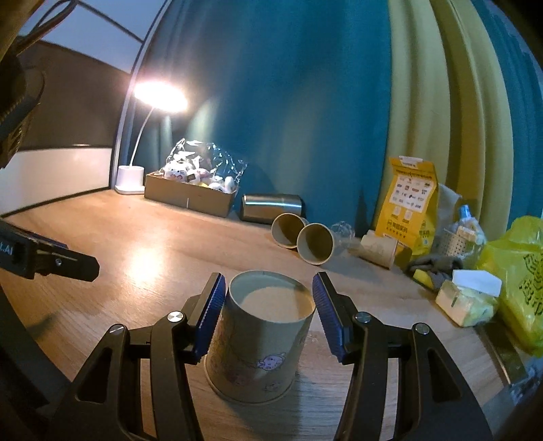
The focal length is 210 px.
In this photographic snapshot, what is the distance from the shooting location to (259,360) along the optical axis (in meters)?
0.100

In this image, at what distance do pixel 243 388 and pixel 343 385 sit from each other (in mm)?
91

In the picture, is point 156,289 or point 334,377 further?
point 156,289

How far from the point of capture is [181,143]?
557mm

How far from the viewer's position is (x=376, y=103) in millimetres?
527

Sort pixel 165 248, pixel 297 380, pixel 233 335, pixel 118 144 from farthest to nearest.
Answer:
pixel 118 144, pixel 165 248, pixel 297 380, pixel 233 335

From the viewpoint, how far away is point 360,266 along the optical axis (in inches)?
15.96

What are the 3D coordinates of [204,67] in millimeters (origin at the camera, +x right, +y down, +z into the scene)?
(-203, -487, 500)

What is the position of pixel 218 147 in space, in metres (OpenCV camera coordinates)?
(-0.152, -0.227, 0.585)

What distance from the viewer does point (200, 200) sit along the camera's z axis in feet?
1.703

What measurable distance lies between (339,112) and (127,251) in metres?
0.631

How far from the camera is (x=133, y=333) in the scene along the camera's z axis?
65 mm

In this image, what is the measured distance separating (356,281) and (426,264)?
0.617ft

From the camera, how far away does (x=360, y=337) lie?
66 millimetres

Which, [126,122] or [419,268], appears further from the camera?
[126,122]

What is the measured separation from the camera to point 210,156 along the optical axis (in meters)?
0.571

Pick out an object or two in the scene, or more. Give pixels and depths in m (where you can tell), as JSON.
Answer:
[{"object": "wooden table", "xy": [119, 258], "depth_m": 0.233}, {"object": "white desk lamp", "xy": [131, 180], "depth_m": 0.534}, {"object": "yellow plastic bag", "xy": [519, 282]}, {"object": "beige paper cup", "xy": [258, 343], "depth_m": 0.098}]

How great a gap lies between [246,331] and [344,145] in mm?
605
